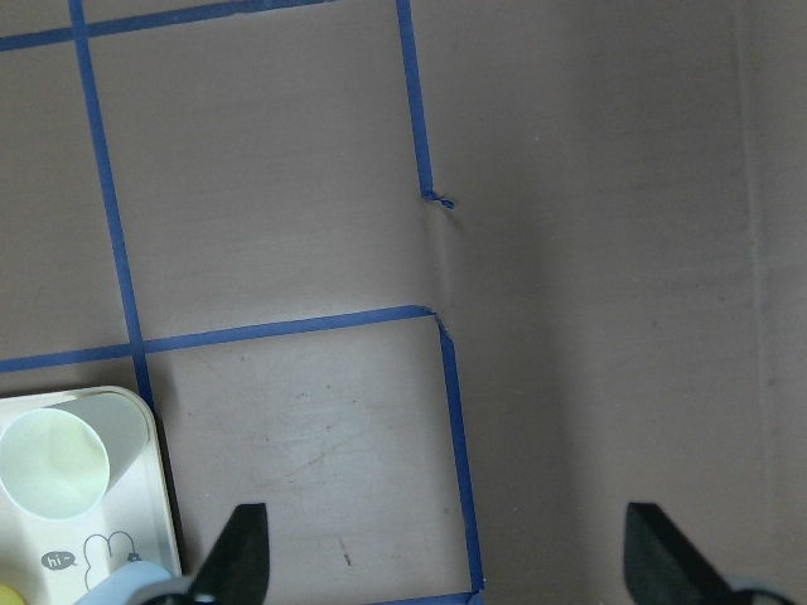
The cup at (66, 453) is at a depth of 46.3 centimetres.
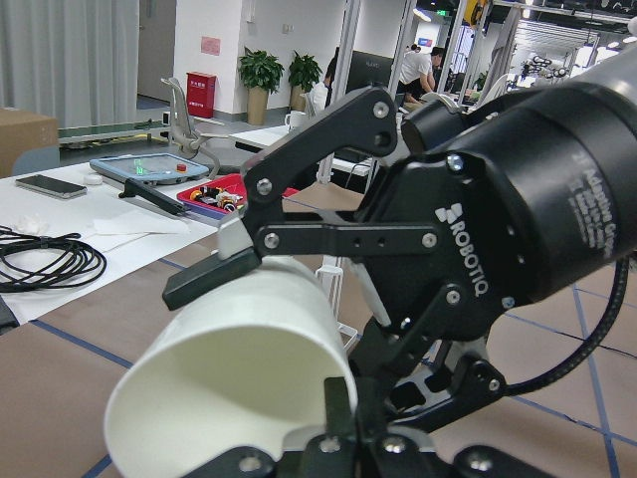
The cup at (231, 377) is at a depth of 18.5 centimetres.
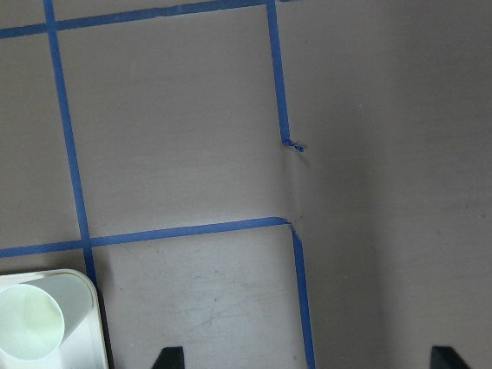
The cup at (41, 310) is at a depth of 46.5 centimetres.
